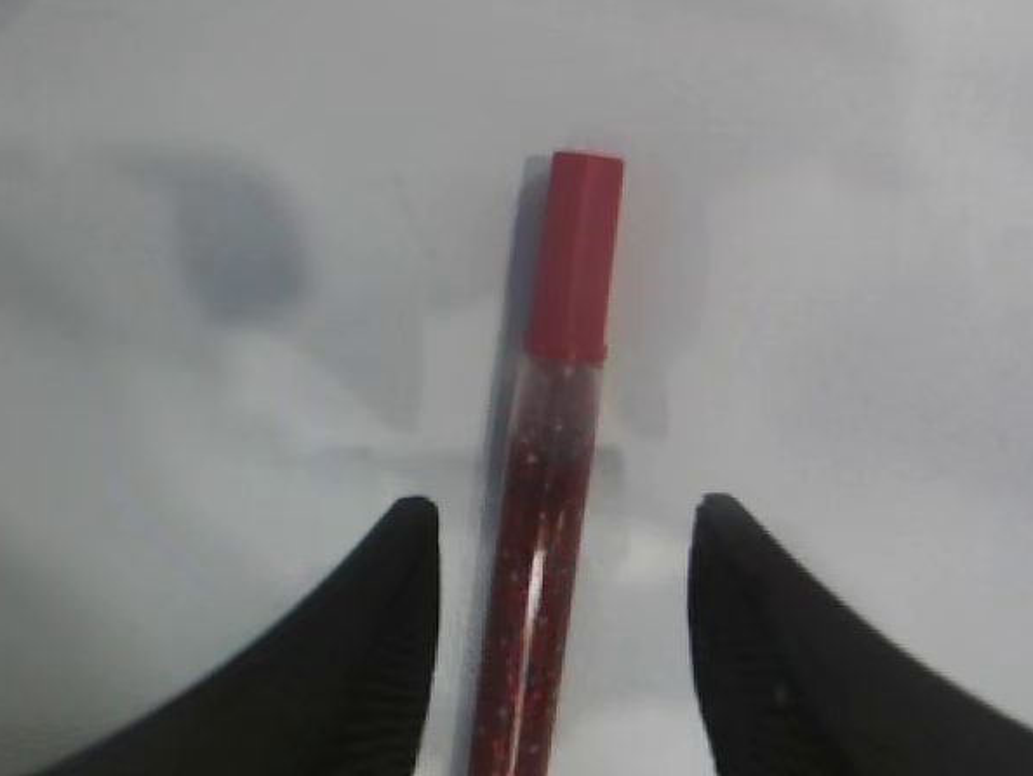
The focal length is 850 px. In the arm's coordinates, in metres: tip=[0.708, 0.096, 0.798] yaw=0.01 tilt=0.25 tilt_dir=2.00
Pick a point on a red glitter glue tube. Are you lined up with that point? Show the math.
Red glitter glue tube: at (552, 465)
Spot straight below the gripper: (575, 506)
Offset right in the image: about -0.004 m
Offset up in the image: about 0.007 m
Image right, in the arm's axes = (cos(yaw), sin(yaw)) = (cos(0.01), sin(0.01)) = (1.000, 0.010)
Image up, in the arm's axes = (-sin(yaw), cos(yaw)) = (-0.010, 1.000)
Move = offset right * image right + offset up * image up = -0.004 * (1.000, 0.010) + 0.007 * (-0.010, 1.000) = (-0.004, 0.007) m
Target = tip + move = (0.708, 0.096) + (-0.004, 0.007) = (0.704, 0.103) m
Length of the move = sqrt((-0.004)^2 + 0.007^2) = 0.008 m
Lined up (within 0.02 m)? 0.008 < 0.02, so yes
